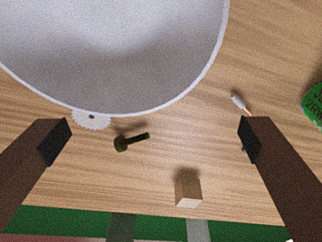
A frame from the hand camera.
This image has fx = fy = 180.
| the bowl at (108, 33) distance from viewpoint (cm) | 13.4 |
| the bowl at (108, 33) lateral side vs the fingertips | left |
